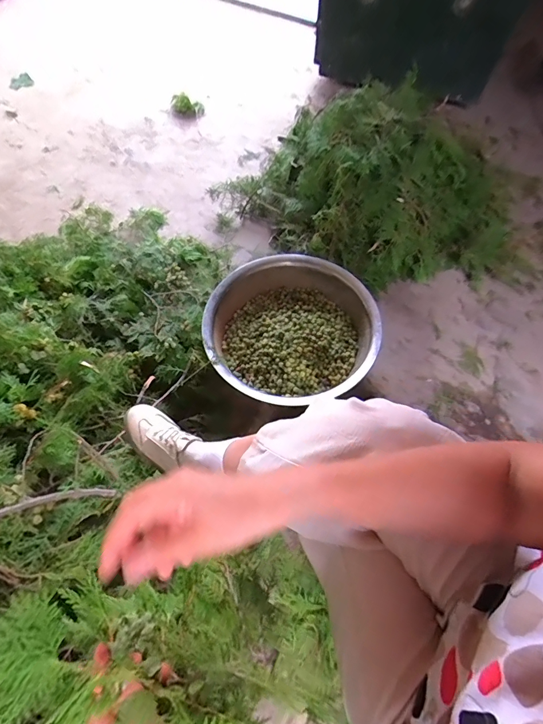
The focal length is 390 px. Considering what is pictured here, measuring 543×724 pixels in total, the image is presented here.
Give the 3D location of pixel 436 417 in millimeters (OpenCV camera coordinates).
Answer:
(426, 144, 997)

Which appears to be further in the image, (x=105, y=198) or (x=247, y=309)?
(x=105, y=198)

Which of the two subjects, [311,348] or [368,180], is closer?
[311,348]

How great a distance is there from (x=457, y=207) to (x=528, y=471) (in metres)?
1.090

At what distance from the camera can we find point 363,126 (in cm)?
115.8

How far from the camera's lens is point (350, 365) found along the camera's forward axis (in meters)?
1.023

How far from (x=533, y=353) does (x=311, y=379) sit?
0.682m

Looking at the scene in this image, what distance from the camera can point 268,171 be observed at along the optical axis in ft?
4.381

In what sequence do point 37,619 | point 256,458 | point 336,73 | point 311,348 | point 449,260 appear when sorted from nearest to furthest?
1. point 37,619
2. point 256,458
3. point 311,348
4. point 449,260
5. point 336,73

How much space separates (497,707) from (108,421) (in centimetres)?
78.7

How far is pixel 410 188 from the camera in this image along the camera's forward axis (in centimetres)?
113.6

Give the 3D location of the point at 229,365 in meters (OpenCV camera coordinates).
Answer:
(-0.110, 0.008, 1.020)

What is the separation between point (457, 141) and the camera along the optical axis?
1.298m

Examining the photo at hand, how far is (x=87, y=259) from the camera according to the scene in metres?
1.127

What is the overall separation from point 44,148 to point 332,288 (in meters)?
1.317

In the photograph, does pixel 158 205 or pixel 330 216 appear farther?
pixel 158 205

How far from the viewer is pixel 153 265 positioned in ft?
3.716

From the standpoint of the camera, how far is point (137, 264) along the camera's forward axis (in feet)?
3.569

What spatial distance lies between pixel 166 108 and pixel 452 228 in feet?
4.126

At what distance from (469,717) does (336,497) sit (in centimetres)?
16.3

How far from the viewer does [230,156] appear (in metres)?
1.546

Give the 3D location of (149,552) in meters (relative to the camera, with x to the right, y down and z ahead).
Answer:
(-0.087, 0.137, 0.277)

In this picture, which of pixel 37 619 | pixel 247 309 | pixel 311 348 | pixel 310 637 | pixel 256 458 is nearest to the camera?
pixel 37 619
